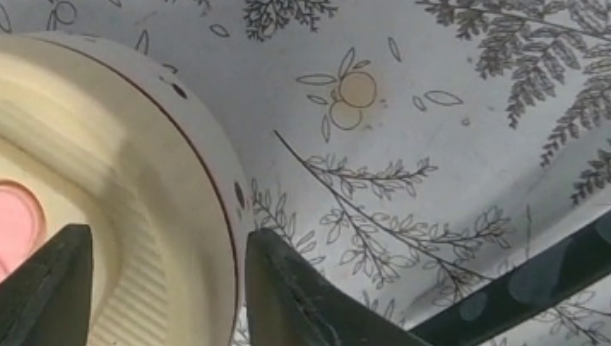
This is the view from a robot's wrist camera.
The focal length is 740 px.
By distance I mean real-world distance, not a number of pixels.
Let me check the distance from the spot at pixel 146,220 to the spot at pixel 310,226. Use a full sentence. The distance of the spot at pixel 146,220 from the spot at pixel 310,226 is about 7.1 centimetres.
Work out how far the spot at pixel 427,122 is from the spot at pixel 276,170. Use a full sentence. distance from the spot at pixel 427,122 to the spot at pixel 276,170 is roughly 4.2 centimetres
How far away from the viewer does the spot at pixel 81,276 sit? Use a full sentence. The camera sees the spot at pixel 81,276 at a depth of 12.5 centimetres.
